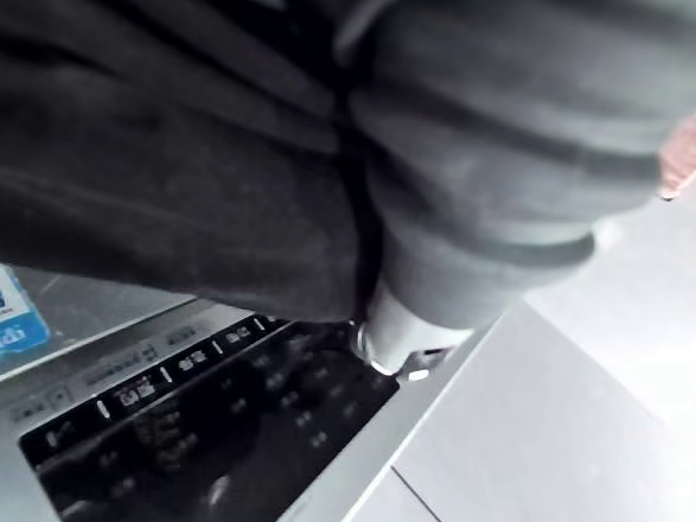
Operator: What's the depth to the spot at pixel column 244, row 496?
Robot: I'd say 4.3 in.
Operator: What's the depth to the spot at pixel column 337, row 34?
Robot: I'd say 2.5 in.
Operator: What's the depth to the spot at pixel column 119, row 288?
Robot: I'd say 5.5 in.
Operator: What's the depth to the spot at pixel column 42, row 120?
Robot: I'd say 3.0 in.
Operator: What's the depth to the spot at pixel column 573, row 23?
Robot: I'd say 1.9 in.
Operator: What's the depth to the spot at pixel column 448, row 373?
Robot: I'd say 7.1 in.
